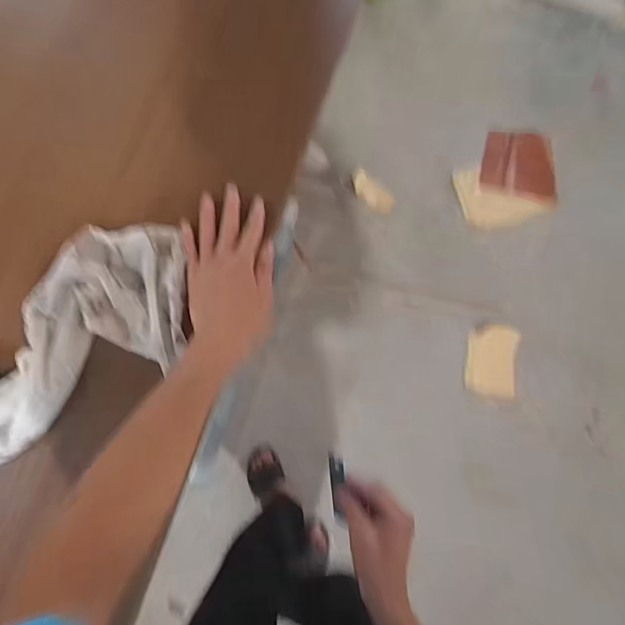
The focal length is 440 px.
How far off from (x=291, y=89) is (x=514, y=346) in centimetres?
112.1

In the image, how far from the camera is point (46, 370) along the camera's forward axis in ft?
1.592

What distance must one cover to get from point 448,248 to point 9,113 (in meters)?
1.220

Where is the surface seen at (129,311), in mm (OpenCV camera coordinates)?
(-208, -1, 501)

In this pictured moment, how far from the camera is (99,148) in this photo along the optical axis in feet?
1.835

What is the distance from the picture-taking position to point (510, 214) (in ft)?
4.546

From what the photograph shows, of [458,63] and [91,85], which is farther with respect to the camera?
[458,63]

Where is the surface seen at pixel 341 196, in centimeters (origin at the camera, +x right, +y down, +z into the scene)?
(9.6, -37.9, 143.8)

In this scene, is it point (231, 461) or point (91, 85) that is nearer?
point (91, 85)

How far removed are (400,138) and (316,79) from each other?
95.4 cm

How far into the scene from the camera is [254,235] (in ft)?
1.674

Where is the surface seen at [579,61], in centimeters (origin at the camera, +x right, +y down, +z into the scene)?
(78.9, -74.4, 130.3)

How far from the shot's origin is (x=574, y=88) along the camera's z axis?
4.393 feet

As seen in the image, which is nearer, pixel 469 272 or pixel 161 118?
pixel 161 118

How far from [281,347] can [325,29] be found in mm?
951

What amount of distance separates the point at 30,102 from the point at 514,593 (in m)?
1.772

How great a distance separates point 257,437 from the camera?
1.331 metres

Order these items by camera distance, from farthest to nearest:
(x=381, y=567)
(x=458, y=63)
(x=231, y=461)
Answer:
(x=458, y=63)
(x=231, y=461)
(x=381, y=567)

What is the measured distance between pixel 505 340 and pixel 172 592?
1251 millimetres

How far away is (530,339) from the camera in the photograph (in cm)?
135.2

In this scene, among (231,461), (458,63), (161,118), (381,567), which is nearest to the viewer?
(381,567)

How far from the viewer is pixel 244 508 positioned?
126.0cm

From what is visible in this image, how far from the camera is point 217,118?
546 millimetres
